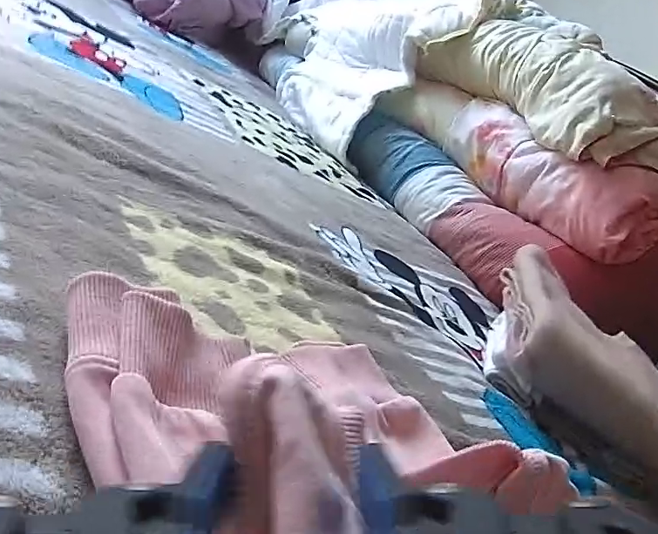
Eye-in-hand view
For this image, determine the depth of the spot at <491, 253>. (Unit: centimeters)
81.3 cm

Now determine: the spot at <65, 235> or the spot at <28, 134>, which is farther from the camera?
the spot at <28, 134>

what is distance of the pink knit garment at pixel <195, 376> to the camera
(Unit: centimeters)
22.4 cm

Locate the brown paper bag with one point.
no brown paper bag visible

